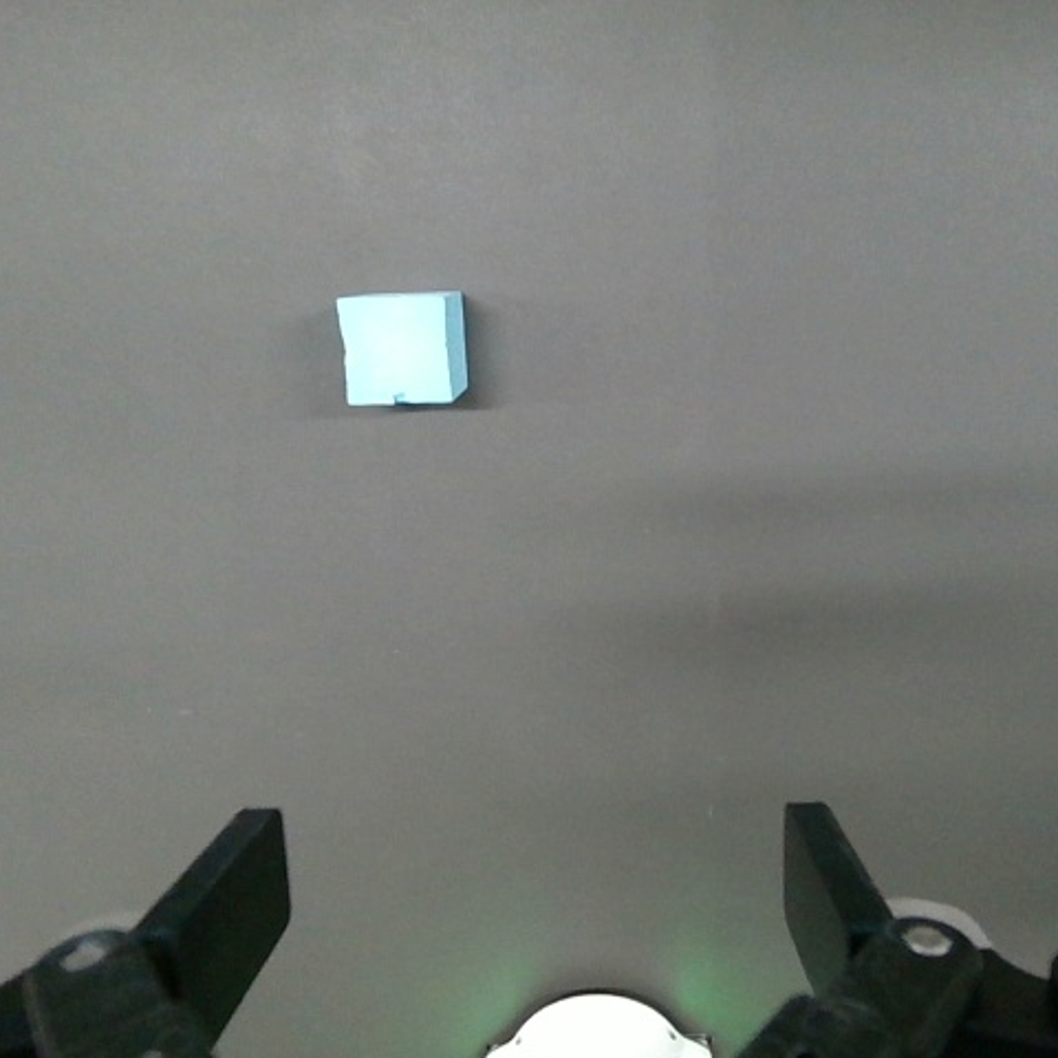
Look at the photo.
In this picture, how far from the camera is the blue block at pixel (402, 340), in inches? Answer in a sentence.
The blue block at pixel (402, 340) is at a depth of 18.9 in.
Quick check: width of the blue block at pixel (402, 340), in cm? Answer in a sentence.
Edge to edge, the blue block at pixel (402, 340) spans 6.7 cm.
